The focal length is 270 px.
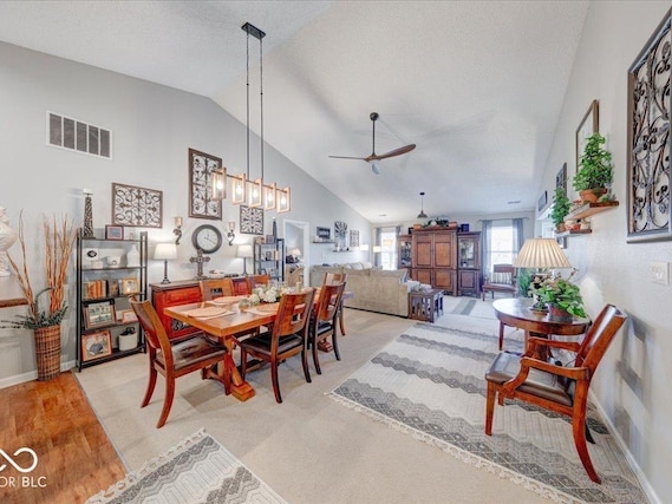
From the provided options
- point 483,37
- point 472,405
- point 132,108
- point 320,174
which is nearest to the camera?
point 472,405

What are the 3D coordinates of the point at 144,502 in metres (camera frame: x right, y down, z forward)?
(-1.01, 1.31, 1.38)

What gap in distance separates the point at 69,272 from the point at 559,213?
566 centimetres

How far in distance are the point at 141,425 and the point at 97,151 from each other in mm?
3115

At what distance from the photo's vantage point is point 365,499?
1.41 m

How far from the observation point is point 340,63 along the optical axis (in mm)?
3473

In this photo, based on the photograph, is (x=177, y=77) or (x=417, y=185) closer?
(x=177, y=77)

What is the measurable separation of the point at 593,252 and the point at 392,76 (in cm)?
301

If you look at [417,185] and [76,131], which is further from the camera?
[417,185]

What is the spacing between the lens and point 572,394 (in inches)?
66.3

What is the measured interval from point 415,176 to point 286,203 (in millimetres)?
4014

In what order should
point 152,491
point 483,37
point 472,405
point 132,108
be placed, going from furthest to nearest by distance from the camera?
point 132,108, point 483,37, point 472,405, point 152,491

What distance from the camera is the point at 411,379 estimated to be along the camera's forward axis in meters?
2.65

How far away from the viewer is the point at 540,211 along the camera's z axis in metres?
5.49

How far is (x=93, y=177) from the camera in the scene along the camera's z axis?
315 centimetres

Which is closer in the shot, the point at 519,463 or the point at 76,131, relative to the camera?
the point at 519,463

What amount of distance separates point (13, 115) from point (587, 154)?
5.25m

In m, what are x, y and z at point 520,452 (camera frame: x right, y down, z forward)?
(1.17, 1.28, 1.72)

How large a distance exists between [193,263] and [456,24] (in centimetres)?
456

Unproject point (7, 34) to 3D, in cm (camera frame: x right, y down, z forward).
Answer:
(-314, -207, 249)

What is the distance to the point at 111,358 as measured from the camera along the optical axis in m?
3.11

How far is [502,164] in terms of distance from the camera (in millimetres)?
5192

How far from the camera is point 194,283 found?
376 cm
